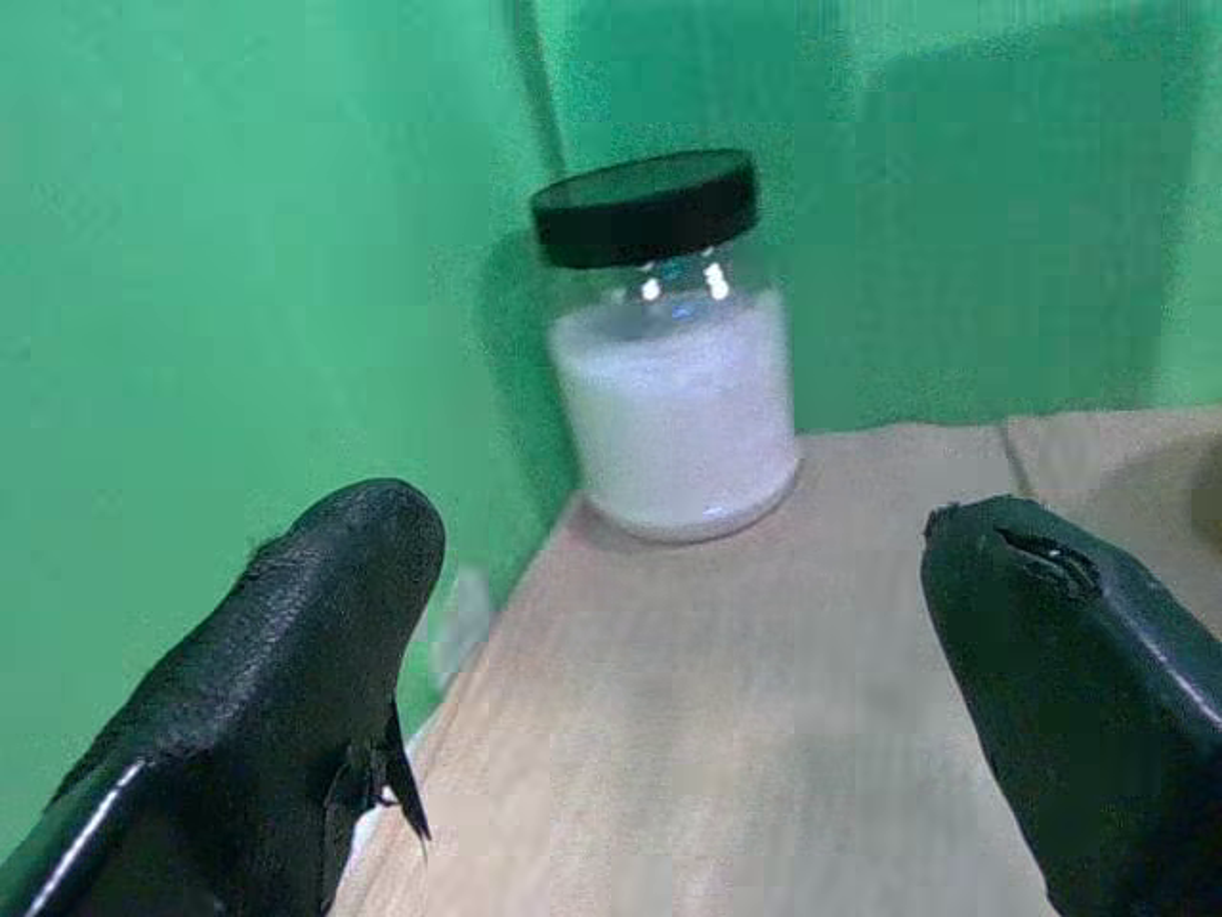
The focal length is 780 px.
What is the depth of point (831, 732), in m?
0.25
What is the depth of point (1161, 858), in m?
0.06
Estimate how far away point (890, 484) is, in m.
0.35
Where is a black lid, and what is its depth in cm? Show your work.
Pixel: (673, 205)
Edge pixels: (537, 233), (755, 187)
Size in pixels = sqrt((755 - 537)^2 + (233 - 187)^2) = 223 px
Actual size: about 8.5 cm
Distance from the camera = focal length * actual size / size in pixels = 780 * 8.5 / 223 = 29.7 cm
